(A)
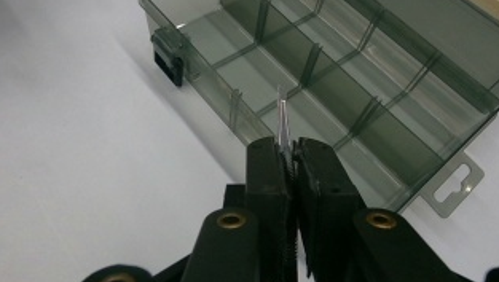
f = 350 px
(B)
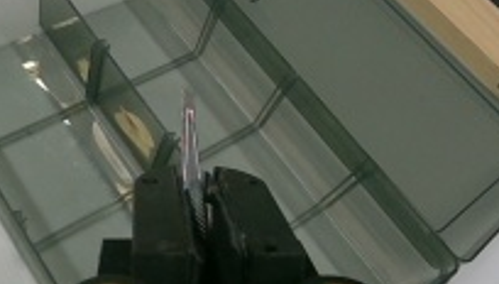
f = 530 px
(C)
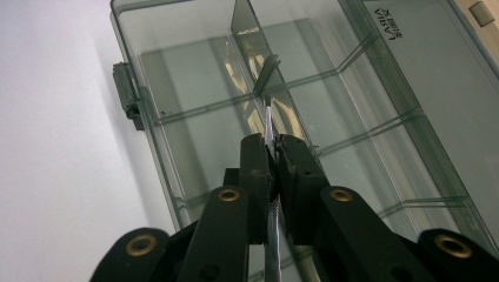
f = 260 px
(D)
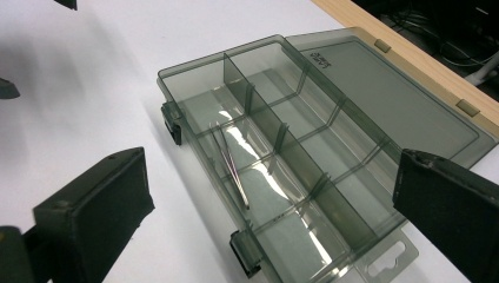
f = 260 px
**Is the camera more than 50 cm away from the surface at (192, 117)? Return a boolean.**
false

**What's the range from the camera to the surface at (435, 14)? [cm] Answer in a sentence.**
From the lens, the surface at (435, 14) is about 150.3 cm away.

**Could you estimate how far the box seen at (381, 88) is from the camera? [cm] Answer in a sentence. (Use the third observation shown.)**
The box seen at (381, 88) lies at roughly 15.0 cm from the camera.

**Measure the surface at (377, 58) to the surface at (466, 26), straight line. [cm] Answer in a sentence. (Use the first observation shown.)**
A string stretched from the surface at (377, 58) to the surface at (466, 26) would measure 10.2 cm.

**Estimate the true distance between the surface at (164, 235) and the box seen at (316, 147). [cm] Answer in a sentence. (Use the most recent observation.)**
The estimated distance from the box seen at (316, 147) to the surface at (164, 235) is 14.7 cm.

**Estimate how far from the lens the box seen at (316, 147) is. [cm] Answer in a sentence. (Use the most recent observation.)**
The box seen at (316, 147) is at a depth of 23.4 cm.

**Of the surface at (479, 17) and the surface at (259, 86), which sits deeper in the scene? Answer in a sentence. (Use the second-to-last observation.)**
Of the surface at (479, 17) and the surface at (259, 86), the more distant from the viewpoint is the surface at (479, 17).

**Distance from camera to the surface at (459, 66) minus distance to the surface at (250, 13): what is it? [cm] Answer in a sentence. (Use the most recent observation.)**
From the viewpoint, the surface at (459, 66) is farther than the surface at (250, 13) by approximately 101.1 cm.

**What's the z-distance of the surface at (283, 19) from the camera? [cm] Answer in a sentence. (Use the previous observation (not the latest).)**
Relative to the camera, the surface at (283, 19) sits at a depth of 18.1 cm.

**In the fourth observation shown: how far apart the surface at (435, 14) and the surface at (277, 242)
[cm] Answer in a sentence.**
Measured point to point, the surface at (435, 14) and the surface at (277, 242) are 189.3 cm apart.

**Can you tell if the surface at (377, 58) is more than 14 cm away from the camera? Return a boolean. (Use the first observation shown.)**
true

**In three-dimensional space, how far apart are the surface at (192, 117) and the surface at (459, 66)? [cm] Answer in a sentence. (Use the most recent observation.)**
The distance separating the surface at (192, 117) and the surface at (459, 66) is roughly 167.2 cm.

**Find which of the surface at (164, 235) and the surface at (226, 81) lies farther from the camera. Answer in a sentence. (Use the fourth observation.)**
Depth comparison of the surface at (164, 235) and the surface at (226, 81): the farther is the surface at (226, 81).

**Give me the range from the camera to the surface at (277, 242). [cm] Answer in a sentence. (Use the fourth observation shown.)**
The camera is separated from the surface at (277, 242) by 18.4 cm.

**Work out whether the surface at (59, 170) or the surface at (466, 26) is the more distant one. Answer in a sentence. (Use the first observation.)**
Between the surface at (59, 170) and the surface at (466, 26), the more distant from the lens is the surface at (466, 26).

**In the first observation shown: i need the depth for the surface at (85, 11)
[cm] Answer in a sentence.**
The distance between the lens and the surface at (85, 11) is 25.6 cm.

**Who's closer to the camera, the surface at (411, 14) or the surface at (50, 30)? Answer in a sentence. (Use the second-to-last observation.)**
The nearer to the camera, of the surface at (411, 14) and the surface at (50, 30), is the surface at (50, 30).

